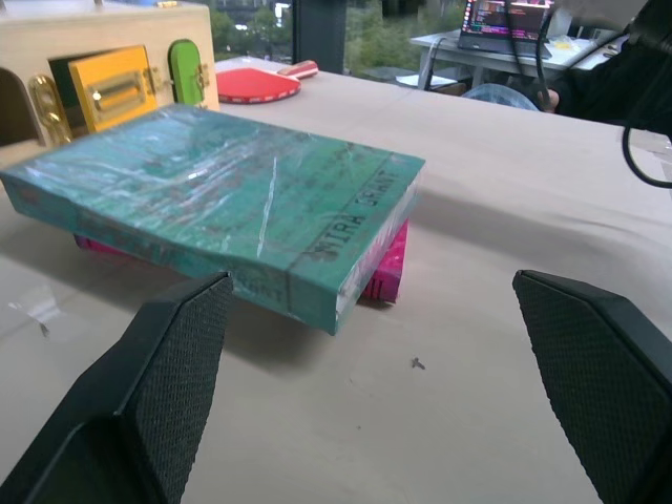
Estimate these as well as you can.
Tell me how far it is between the red paddle at [253, 85] and the spot at pixel [173, 362]. In the real scene, the red paddle at [253, 85] and the spot at pixel [173, 362] are separated by 63.2 cm, point to point.
what depth is the spot at pixel [443, 340] at From the viewpoint of this photo, the spot at pixel [443, 340] is 23.1 cm away.
I'd like the distance from the camera to the spot at pixel [123, 37]. The depth at the spot at pixel [123, 37] is 36.6 cm.
Next, the distance between the spot at pixel [123, 37] and the spot at pixel [565, 242]. The spot at pixel [565, 242] lies at a distance from the spot at pixel [123, 37] of about 41.9 cm.
From the camera's point of view, is the red paddle at [253, 85] or the spot at pixel [330, 327] farther away? As for the spot at pixel [330, 327] and the red paddle at [253, 85], the farther away is the red paddle at [253, 85].
What's the distance to the spot at pixel [144, 476] from the camera position? The depth at the spot at pixel [144, 476] is 6.0 cm.
Is the spot at pixel [370, 256] further back in the scene than the spot at pixel [565, 242]? Yes or no? no
From where this photo was taken, how far away is the spot at pixel [173, 362]? From the lens, the spot at pixel [173, 362] is about 7.0 cm away.
